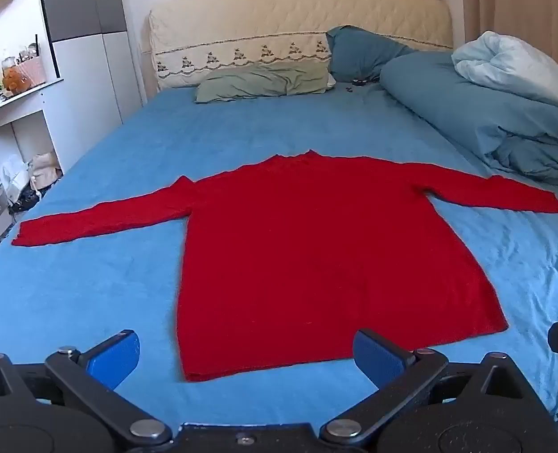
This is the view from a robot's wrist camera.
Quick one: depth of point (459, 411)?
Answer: 0.059 m
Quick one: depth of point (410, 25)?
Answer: 1.560 m
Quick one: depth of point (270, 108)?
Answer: 1.208 m
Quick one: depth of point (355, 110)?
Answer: 1.129 m
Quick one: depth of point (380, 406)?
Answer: 0.065 m
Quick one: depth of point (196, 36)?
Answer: 1.616 m
